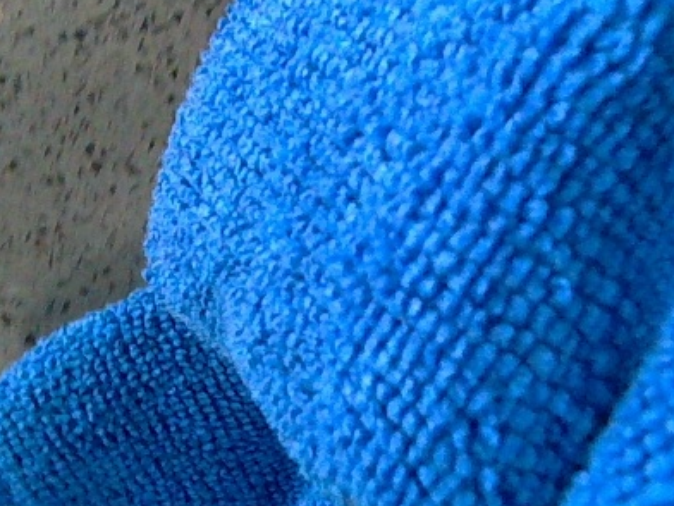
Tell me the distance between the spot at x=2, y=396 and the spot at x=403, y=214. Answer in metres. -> approximately 0.080 m
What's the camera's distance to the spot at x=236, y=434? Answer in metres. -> approximately 0.111 m
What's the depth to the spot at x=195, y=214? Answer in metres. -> approximately 0.080 m
